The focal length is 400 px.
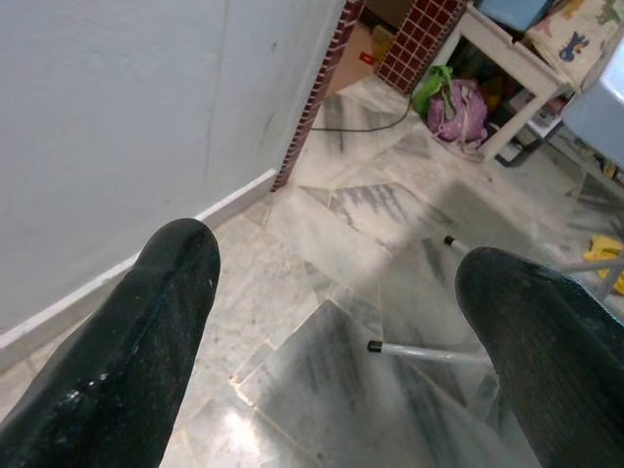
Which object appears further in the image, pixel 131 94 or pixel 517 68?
pixel 517 68

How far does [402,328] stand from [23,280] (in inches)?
30.91

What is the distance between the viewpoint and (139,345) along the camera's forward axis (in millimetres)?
61

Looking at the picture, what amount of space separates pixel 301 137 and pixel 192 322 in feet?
2.986

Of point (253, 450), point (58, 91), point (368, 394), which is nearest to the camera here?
point (58, 91)

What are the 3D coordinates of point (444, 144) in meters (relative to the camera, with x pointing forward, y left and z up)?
(1.520, -0.496, 0.336)

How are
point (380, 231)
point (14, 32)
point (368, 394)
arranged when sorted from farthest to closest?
point (380, 231) > point (368, 394) > point (14, 32)

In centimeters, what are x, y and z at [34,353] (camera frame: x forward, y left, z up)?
(68.0, 49.2, -21.3)

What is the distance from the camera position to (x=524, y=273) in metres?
0.087

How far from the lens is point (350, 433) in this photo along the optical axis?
2.670 feet

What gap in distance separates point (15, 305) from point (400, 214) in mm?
964

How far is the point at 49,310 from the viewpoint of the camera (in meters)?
0.649

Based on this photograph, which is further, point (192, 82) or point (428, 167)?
point (428, 167)

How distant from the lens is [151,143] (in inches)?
22.17

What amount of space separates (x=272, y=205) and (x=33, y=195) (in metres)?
0.633

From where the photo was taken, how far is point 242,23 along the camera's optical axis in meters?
0.541

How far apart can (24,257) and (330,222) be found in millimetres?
715

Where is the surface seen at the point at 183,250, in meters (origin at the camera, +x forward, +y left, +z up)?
(0.084, 0.028, -0.004)

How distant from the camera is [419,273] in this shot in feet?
3.625

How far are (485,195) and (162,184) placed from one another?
3.836ft

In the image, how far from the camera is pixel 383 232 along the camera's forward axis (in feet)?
3.754

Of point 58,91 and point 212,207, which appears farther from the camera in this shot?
point 212,207

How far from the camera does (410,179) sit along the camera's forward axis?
1326 mm
